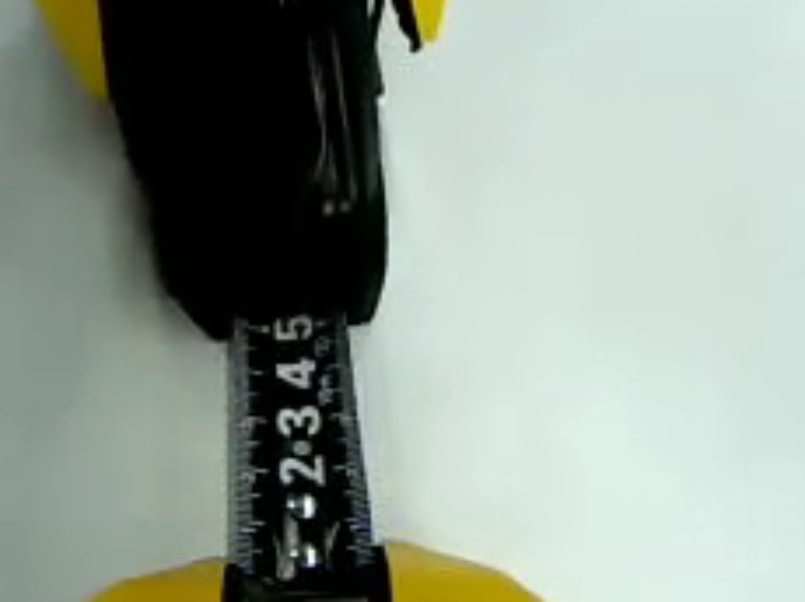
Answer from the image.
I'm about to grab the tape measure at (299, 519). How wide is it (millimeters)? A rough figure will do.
23 millimetres.
